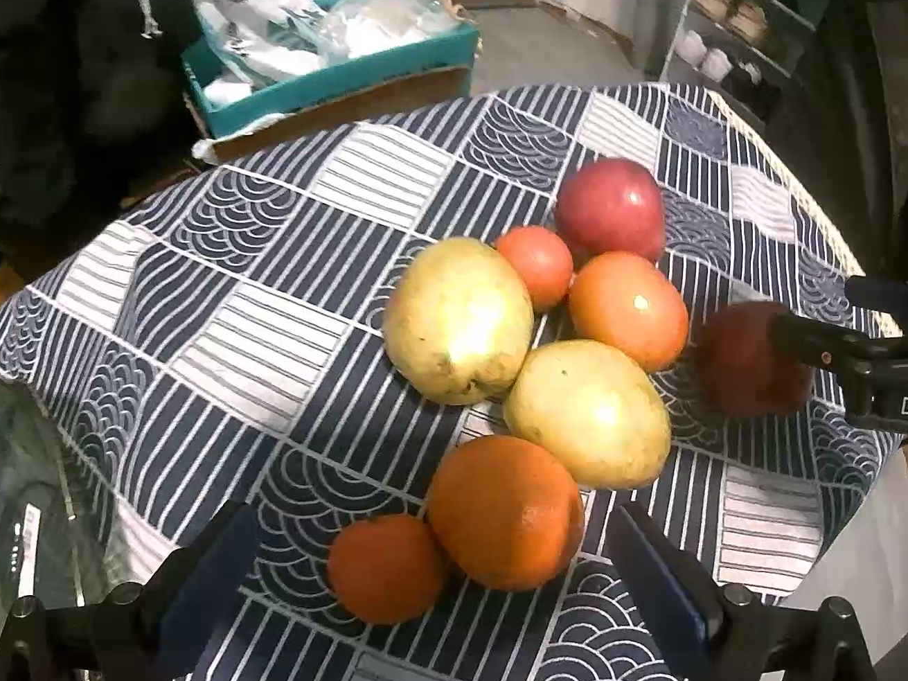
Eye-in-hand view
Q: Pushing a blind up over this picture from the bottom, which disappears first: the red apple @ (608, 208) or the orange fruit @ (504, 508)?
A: the orange fruit
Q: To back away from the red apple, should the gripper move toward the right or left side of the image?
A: left
